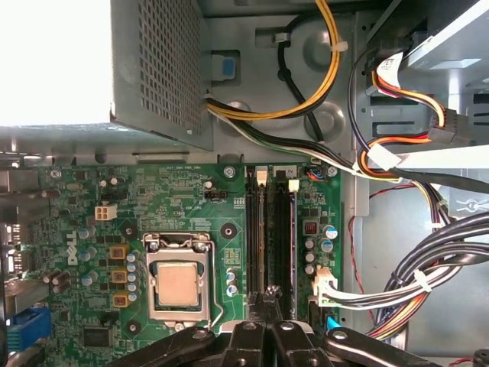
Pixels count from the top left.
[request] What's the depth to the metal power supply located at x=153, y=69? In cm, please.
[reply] The metal power supply located at x=153, y=69 sits about 10.7 cm away.
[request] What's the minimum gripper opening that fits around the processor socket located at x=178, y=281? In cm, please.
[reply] Probably around 4.7 cm.
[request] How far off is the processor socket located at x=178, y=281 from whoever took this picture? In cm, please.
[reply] I'd say 22.0 cm.
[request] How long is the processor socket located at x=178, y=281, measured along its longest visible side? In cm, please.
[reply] Approximately 6.7 cm.
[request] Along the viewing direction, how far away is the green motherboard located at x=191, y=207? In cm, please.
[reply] 22.3 cm from the camera.
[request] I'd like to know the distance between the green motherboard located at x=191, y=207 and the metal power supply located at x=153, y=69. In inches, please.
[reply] Best guess: 5.1 in.
